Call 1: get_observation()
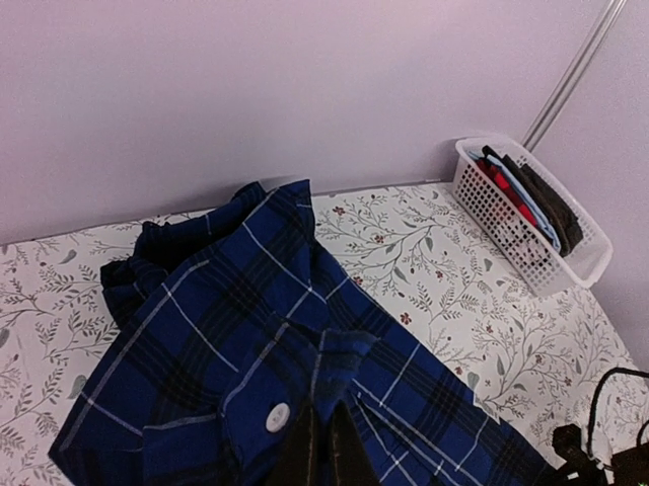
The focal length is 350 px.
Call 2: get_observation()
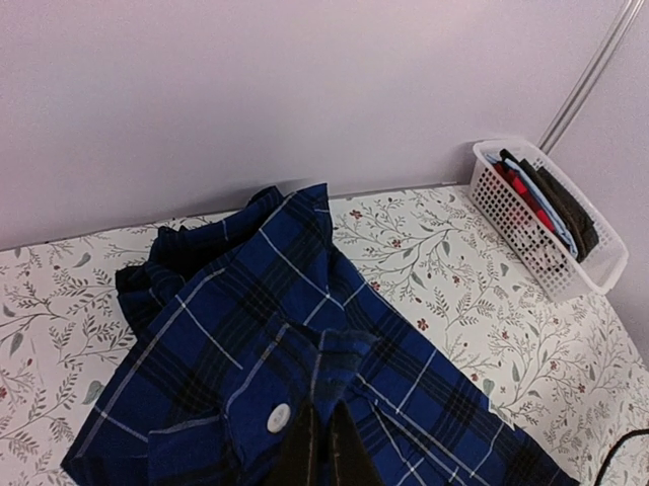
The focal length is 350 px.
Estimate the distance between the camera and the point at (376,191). 59.8 cm
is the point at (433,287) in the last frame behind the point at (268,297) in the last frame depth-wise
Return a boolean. true
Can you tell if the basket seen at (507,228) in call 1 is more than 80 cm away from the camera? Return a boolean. false
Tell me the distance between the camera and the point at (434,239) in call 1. 54.8 cm
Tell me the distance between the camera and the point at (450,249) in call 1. 54.1 cm
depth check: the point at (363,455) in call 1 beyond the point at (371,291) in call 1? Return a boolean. false
